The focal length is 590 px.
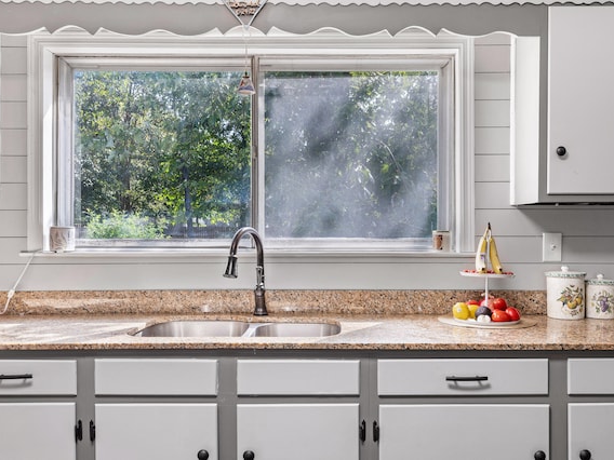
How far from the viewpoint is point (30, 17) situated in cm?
212

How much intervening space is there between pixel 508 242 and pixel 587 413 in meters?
0.79

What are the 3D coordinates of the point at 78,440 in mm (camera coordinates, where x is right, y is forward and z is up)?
(-701, 1838, -645)

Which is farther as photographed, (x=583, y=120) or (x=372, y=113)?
(x=372, y=113)

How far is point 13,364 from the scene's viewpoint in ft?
6.06

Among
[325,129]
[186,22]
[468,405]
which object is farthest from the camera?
[325,129]

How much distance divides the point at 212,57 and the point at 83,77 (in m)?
0.56

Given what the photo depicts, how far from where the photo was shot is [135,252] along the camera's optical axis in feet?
8.10

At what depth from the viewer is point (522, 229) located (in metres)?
2.41

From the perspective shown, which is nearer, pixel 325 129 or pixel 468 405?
pixel 468 405

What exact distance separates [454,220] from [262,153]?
86 centimetres

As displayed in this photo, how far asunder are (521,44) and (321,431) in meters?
1.62

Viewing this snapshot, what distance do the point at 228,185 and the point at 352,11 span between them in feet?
2.89

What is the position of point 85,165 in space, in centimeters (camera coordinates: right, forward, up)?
(-95, 256, 28)

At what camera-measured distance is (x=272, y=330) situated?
230cm

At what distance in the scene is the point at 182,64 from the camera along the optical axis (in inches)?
100

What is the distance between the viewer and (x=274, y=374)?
1826 mm

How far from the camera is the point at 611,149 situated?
206cm

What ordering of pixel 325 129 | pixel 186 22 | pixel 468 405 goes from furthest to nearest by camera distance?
pixel 325 129 → pixel 186 22 → pixel 468 405

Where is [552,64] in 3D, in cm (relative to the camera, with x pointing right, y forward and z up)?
(87, 209, 59)

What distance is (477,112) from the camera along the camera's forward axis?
2.41 meters

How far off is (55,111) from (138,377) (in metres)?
1.28

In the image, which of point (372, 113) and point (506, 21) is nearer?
point (506, 21)
